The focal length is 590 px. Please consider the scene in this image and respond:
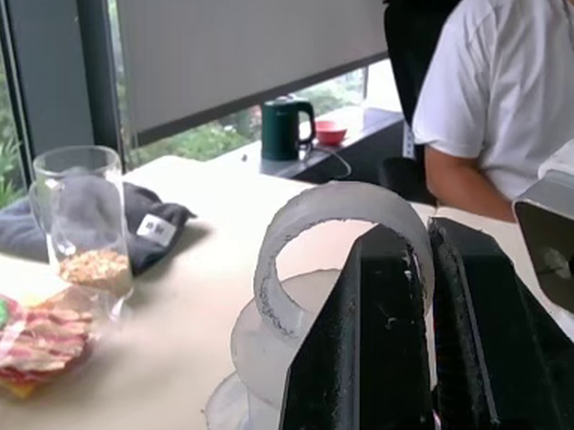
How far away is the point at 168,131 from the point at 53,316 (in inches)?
24.31

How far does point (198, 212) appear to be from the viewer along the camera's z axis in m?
0.640

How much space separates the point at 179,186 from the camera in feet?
2.252

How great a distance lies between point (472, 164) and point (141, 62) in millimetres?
545

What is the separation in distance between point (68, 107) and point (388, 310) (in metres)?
0.793

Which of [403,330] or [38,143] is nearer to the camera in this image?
[403,330]

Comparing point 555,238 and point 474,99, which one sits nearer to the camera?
point 555,238

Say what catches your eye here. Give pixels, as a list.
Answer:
- plunger ring [330,238]

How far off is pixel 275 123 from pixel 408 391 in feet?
4.652

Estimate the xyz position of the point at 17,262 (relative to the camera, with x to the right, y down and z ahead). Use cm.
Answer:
(-23.9, 4.3, 56.1)

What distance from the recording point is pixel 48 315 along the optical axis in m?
0.412

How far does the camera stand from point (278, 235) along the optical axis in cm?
10.5

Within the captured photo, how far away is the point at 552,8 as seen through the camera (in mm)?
852

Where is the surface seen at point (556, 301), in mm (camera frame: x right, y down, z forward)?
(73, 24, 153)

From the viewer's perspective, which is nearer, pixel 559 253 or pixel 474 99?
pixel 559 253

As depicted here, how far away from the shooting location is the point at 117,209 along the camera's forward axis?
0.456 meters

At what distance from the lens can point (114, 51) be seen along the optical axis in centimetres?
79.5

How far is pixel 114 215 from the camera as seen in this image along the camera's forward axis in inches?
17.85
